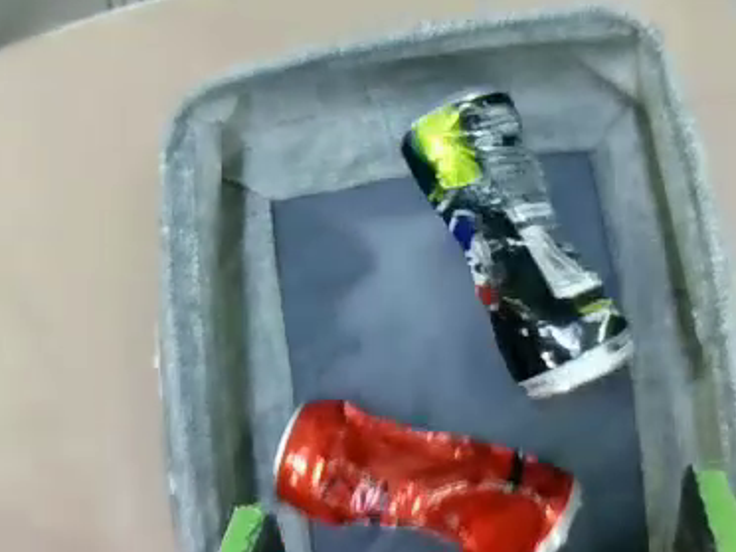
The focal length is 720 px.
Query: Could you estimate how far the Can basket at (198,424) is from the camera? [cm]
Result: 28.2
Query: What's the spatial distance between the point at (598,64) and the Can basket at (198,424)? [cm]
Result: 23.5
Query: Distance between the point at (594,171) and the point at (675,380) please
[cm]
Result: 10.7
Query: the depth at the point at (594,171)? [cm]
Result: 33.6
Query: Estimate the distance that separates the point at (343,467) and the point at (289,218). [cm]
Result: 13.2
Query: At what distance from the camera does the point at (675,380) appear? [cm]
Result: 30.8
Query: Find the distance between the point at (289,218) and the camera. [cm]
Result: 35.8
